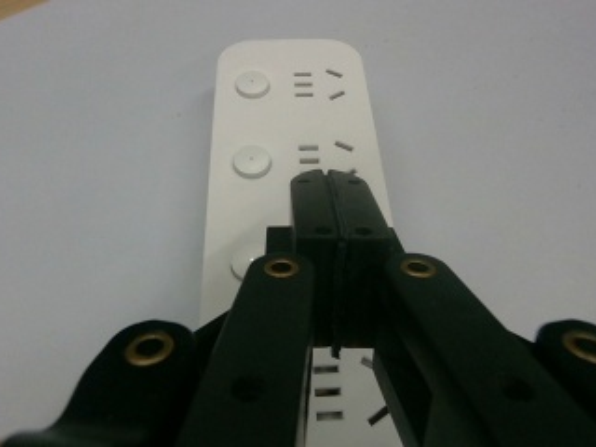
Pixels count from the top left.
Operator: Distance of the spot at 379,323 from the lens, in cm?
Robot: 8.4 centimeters
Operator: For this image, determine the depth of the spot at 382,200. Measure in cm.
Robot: 14.9 centimeters
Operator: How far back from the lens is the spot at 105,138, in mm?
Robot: 203 millimeters
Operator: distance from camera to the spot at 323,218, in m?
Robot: 0.091 meters
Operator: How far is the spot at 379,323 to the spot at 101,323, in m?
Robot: 0.121 meters
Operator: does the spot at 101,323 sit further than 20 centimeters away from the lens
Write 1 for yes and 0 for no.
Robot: 0
